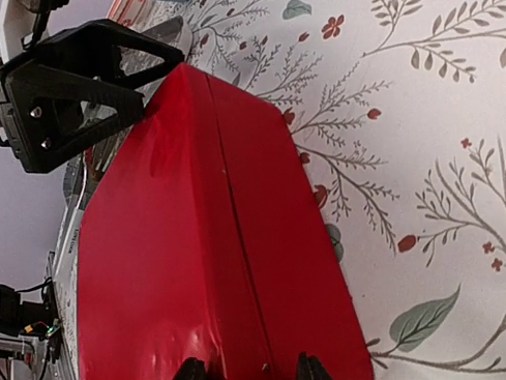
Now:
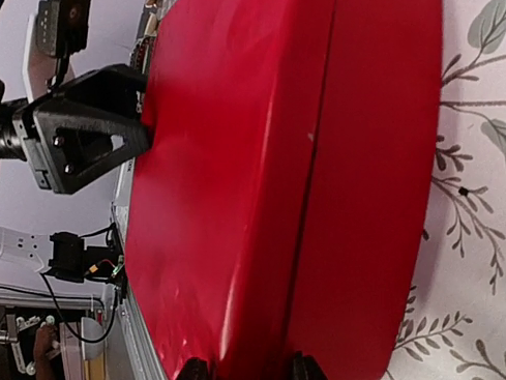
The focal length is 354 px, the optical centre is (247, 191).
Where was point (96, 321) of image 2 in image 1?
[27, 364]
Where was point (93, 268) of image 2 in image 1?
[28, 328]
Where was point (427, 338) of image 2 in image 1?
out of view
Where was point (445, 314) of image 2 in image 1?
out of view
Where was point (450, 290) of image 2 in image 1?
out of view
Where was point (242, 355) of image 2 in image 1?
moved
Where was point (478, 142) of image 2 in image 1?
out of view
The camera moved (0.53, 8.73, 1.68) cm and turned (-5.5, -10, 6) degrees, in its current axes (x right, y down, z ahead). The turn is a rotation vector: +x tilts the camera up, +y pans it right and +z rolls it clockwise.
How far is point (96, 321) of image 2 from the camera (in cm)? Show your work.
Same point in image 1: (27, 364)
Lens distortion: too large to triangulate
Depth by eye ≈ 84.9 cm
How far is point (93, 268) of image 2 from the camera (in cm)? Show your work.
Same point in image 1: (28, 328)
Lens distortion: too large to triangulate
Depth by eye ≈ 57.9 cm
